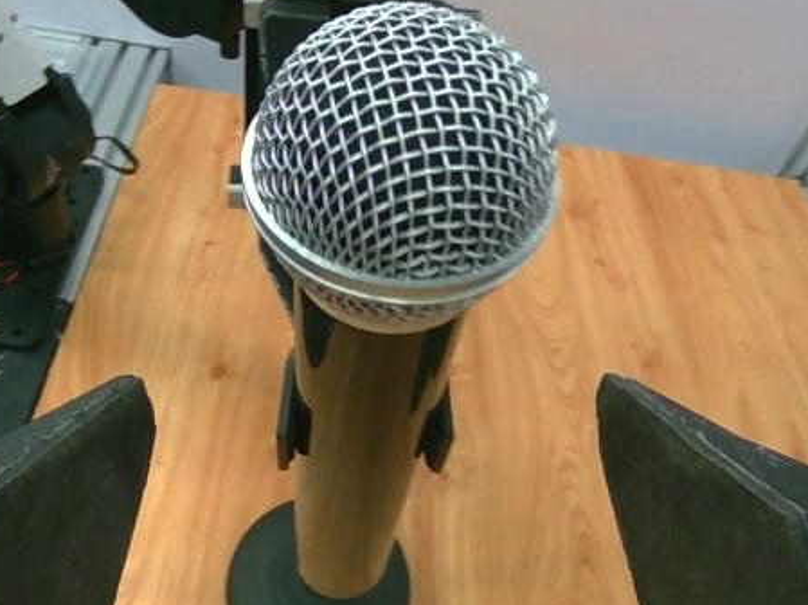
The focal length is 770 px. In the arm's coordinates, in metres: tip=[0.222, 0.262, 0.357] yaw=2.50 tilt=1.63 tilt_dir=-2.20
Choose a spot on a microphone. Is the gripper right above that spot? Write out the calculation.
Microphone: at (393, 238)
Spot straight below the gripper: (353, 398)
Gap right in the picture ≈ 0.000 m
Gap up in the picture ≈ 0.002 m
Picture right, in the arm's axes = (cos(yaw), sin(yaw)) = (cos(2.50), sin(2.50)) = (-0.801, 0.598)
Picture up, in the arm's axes = (-sin(yaw), cos(yaw)) = (-0.598, -0.801)
Move = gap right * picture right + gap up * picture up = 0.000 * (-0.801, 0.598) + 0.002 * (-0.598, -0.801) = (-0.001, -0.002) m
Target = tip + move = (0.222, 0.262) + (-0.001, -0.002) = (0.221, 0.260) m
Distance to move = sqrt((-0.001)^2 + (-0.002)^2) = 0.002 m
Lined up (within 0.02 m)? 0.002 < 0.02, so yes
